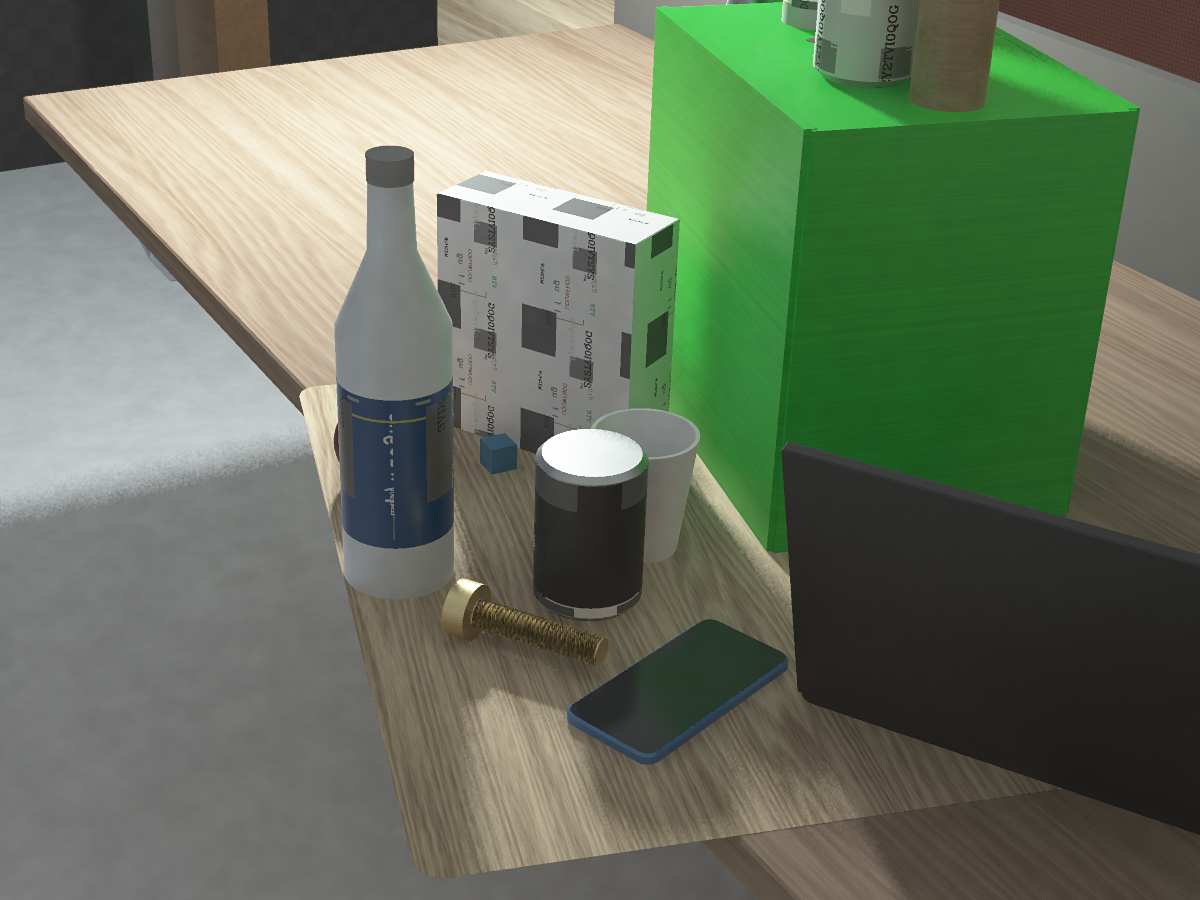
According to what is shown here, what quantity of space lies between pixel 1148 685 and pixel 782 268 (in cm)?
38.2

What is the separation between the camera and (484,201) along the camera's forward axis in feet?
4.430

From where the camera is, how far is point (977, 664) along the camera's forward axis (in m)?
1.030

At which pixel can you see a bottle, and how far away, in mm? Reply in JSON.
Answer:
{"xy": [395, 401], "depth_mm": 1154}

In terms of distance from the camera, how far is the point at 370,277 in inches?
44.72

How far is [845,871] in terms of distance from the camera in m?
0.999

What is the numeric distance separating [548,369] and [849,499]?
43.0cm

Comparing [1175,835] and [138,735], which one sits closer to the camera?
[1175,835]

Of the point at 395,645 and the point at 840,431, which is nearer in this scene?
the point at 395,645

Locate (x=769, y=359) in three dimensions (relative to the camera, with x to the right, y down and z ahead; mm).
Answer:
(117, -62, 1248)

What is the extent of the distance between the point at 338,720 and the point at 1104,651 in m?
1.614

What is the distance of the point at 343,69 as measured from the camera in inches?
90.66

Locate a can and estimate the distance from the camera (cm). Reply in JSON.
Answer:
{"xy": [589, 524], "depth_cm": 116.9}

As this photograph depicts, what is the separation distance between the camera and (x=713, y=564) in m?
1.277

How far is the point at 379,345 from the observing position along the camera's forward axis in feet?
3.728

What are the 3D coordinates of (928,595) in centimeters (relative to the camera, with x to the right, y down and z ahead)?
(18.3, 8.1, 101.0)

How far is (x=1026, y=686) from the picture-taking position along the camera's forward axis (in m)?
1.022

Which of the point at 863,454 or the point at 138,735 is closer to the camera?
the point at 863,454

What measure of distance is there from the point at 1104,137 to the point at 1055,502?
0.282 m
